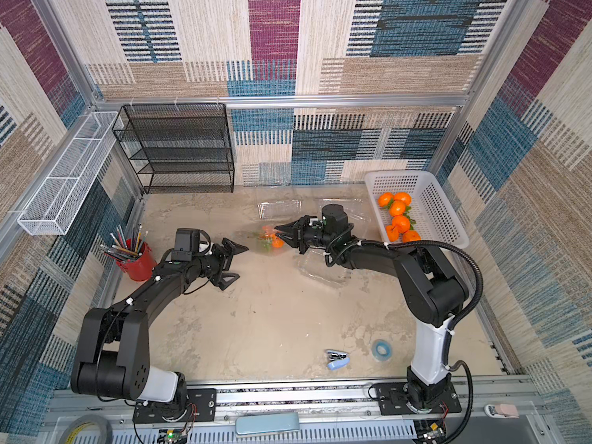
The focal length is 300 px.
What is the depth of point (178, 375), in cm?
66.3
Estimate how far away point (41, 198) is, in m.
0.70
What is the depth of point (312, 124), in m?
1.05
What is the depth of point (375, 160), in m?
1.19
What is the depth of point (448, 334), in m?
0.58
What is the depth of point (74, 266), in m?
0.86
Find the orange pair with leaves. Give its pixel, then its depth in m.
(386, 199), 1.109 m
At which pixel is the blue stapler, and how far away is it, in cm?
(337, 360), 79.9 cm
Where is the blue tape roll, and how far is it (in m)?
(381, 350), 0.830 m
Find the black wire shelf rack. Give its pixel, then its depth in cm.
(175, 148), 112.5 cm
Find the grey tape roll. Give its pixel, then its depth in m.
(82, 420), 0.708 m
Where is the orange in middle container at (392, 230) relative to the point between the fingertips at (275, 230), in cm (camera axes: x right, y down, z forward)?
40.3, 0.4, 10.9
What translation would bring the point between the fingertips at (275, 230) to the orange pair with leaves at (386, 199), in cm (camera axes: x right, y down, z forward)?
41.3, -10.8, 19.2
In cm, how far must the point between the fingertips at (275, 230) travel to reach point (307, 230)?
11.1
